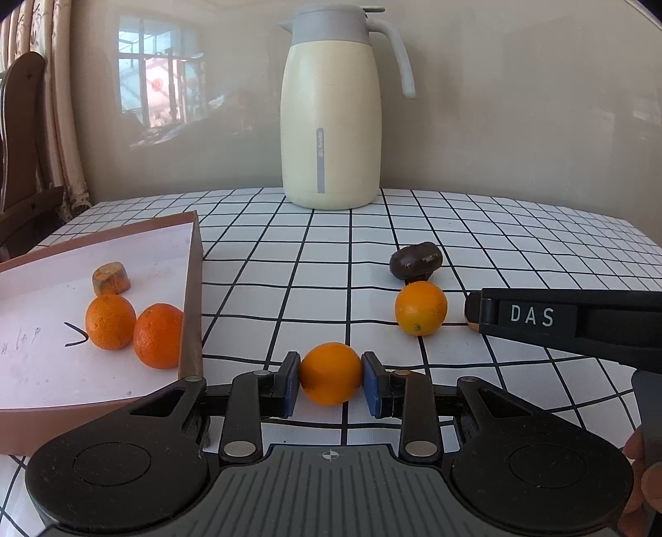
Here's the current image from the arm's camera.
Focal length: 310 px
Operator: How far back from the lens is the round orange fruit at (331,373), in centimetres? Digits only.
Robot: 13.0
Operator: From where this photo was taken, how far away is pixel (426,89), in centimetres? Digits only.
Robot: 39.0
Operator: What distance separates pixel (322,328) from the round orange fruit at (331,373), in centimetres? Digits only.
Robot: 7.0
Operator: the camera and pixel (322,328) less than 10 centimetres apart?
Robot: No.
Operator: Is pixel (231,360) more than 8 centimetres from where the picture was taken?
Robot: Yes.
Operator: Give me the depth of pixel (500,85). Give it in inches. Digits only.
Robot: 14.3
